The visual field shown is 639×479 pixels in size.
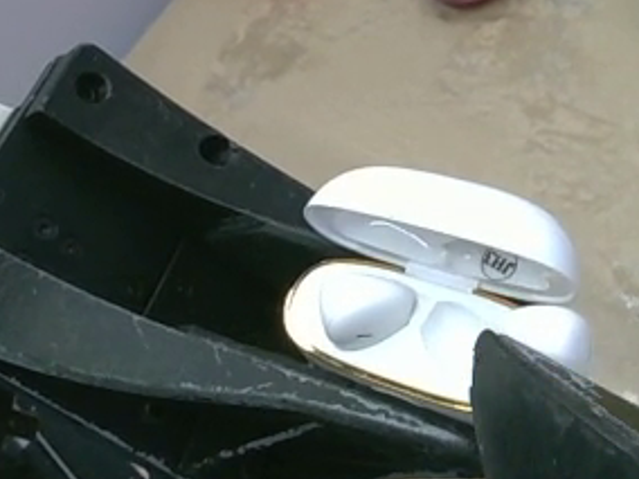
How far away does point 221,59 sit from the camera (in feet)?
2.394

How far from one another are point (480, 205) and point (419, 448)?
48 millimetres

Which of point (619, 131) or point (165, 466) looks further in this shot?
point (619, 131)

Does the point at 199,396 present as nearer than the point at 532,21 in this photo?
Yes

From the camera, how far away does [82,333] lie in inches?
6.99

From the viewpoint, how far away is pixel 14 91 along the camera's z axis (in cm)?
77.5

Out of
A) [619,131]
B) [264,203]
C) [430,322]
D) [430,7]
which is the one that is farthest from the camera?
[430,7]

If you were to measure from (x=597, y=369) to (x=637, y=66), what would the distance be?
0.195m

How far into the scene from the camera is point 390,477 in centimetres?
18.9

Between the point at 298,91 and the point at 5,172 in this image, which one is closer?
the point at 5,172

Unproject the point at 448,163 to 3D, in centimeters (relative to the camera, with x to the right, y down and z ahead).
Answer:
(8.1, -4.9, 57.8)

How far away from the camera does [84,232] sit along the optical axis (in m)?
0.204

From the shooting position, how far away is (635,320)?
47.8 cm

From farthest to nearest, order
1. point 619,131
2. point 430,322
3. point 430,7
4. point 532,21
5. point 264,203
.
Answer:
point 430,7 → point 532,21 → point 619,131 → point 264,203 → point 430,322

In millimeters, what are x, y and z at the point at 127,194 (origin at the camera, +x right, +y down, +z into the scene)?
(-46, -11, 208)

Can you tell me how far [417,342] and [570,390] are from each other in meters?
0.050

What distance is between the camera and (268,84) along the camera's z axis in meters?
0.689

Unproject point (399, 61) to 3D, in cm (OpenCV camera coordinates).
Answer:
(5.5, -12.6, 63.9)

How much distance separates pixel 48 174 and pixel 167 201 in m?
0.028

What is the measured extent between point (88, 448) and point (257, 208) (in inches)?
17.54

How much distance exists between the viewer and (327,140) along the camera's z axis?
0.632 meters

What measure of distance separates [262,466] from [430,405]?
0.060 meters

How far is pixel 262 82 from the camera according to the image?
0.693 metres
